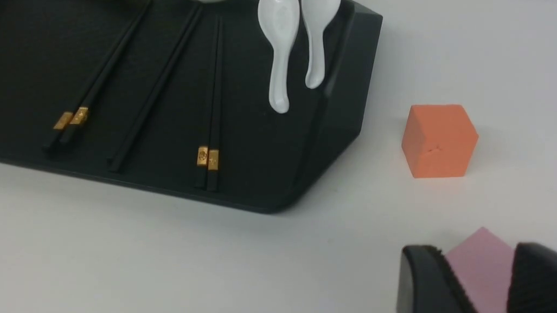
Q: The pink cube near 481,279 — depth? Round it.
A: roughly 25cm
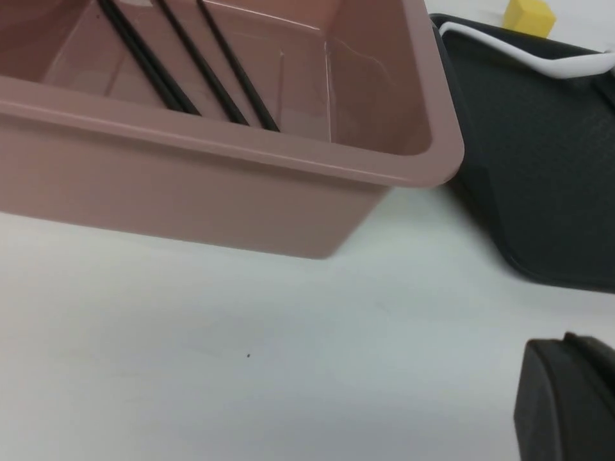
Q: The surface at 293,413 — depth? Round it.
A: roughly 23cm
